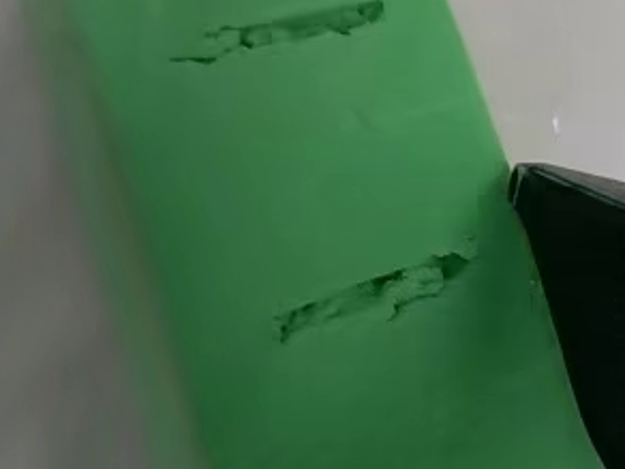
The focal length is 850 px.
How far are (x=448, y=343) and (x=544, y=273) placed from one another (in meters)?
0.013

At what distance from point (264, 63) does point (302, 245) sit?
20 millimetres

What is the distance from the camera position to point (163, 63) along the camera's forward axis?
3.44 inches

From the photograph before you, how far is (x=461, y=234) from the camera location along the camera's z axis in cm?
9.7

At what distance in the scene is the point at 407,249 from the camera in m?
0.094

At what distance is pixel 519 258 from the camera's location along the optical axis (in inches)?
3.84

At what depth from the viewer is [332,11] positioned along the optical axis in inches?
3.72

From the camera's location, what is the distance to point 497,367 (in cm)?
9.3

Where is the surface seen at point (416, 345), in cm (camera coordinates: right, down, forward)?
(1.0, 1.1, 9.0)

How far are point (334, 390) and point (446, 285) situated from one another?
0.056ft

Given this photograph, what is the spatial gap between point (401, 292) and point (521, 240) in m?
0.017

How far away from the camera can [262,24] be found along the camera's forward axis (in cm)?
9.1

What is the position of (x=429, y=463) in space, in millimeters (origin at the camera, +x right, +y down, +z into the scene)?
(11, 22, 89)

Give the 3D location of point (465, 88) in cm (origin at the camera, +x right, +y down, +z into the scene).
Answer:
(1.8, -1.7, 10.0)

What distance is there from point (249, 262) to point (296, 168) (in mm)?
12

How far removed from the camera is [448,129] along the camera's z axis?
0.326ft

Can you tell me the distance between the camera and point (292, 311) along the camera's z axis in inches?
3.44
